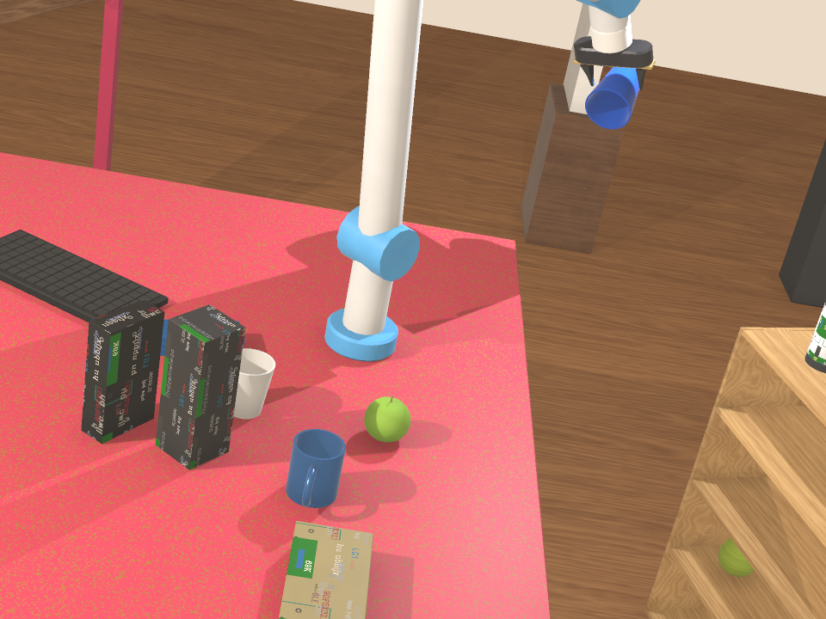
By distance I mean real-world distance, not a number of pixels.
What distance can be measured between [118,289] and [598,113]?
858 mm

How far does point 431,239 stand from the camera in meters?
2.48

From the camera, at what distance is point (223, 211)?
2434 mm

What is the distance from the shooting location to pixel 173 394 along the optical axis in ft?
5.71

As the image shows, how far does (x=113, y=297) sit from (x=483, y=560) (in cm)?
73.2

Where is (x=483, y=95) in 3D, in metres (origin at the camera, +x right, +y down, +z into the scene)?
(0.281, -0.847, 5.433)

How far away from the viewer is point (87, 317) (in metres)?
2.02

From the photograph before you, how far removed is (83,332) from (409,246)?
492mm

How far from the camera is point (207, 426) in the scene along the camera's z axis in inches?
68.92

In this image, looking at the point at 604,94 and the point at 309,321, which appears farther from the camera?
the point at 604,94

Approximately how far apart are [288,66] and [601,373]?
2229mm

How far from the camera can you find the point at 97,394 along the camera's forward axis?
68.88 inches

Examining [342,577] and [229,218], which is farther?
[229,218]

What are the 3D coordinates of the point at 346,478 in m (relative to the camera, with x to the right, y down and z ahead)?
(-0.088, 0.223, 1.807)

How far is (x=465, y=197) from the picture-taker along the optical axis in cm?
453.3

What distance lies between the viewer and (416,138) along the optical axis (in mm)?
4908

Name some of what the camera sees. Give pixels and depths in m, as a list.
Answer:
- mug (315, 468): 1.701 m
- box (199, 385): 1.700 m

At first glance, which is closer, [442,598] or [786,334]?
[442,598]
